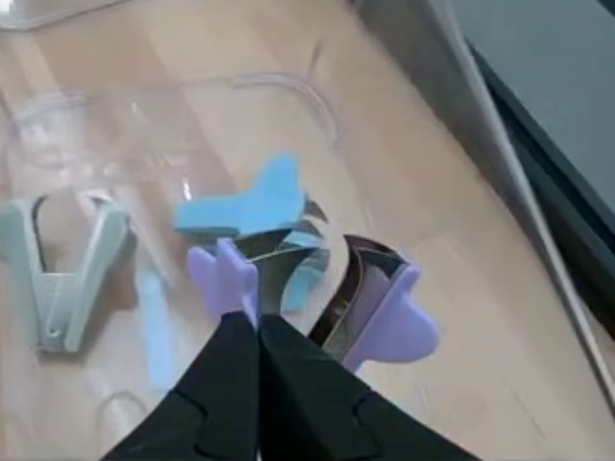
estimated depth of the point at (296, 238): 188mm
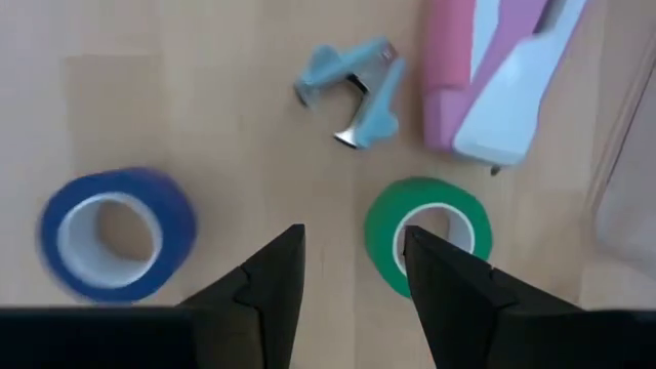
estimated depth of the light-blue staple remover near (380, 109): 157mm
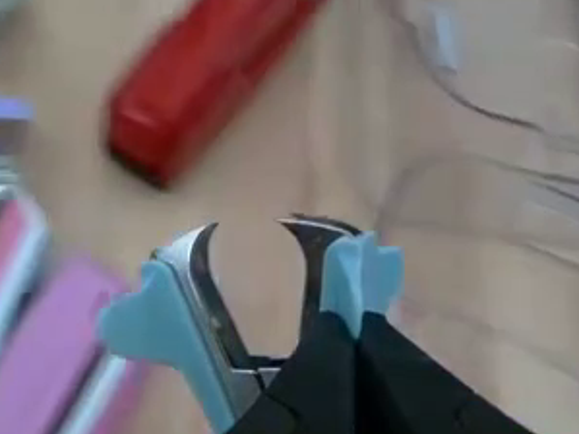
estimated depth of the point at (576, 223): 334mm
